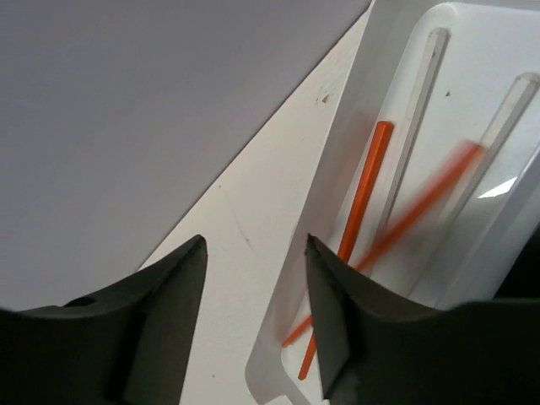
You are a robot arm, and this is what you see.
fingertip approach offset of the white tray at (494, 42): 0.058 m
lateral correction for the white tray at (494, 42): right
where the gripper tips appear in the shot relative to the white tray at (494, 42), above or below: below
